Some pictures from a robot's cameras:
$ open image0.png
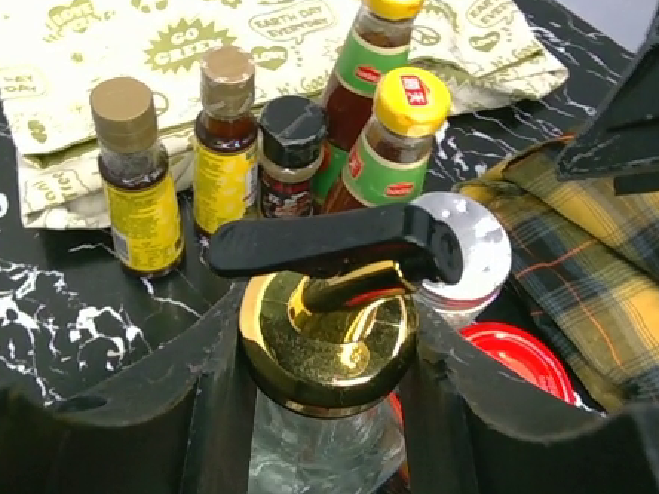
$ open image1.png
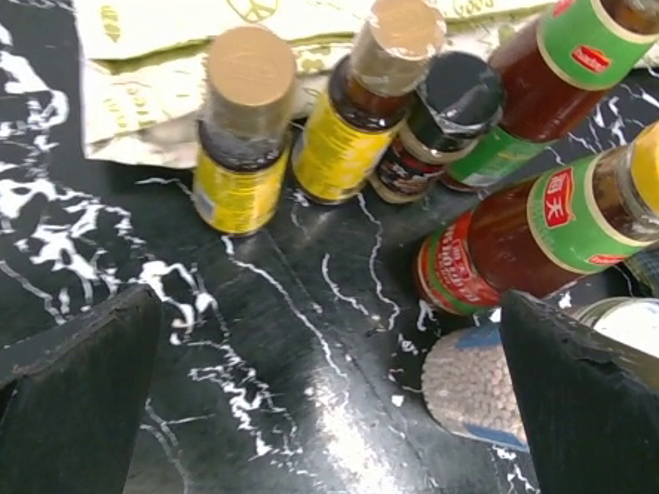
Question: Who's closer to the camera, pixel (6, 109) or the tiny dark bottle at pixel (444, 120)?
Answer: tiny dark bottle at pixel (444, 120)

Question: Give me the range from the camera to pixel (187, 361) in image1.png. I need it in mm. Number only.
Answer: 302

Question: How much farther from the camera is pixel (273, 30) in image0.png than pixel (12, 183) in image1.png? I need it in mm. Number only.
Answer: 157

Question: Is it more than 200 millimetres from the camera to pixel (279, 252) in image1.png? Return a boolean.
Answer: true

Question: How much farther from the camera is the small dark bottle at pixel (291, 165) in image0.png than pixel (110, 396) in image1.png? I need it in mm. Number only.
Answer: 234

